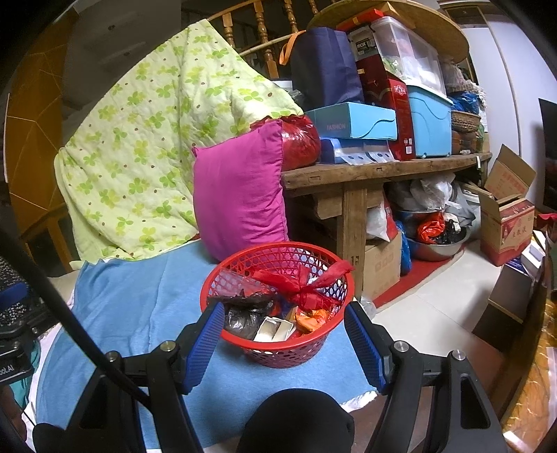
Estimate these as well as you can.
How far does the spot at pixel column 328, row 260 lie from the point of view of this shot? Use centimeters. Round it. 38cm
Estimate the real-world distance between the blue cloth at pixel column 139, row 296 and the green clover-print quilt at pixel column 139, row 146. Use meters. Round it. 0.85m
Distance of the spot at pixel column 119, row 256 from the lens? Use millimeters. 796mm
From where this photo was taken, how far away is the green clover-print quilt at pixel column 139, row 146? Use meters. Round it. 0.90m
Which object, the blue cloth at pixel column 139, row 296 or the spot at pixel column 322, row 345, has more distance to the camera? the blue cloth at pixel column 139, row 296
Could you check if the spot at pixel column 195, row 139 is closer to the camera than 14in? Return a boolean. false
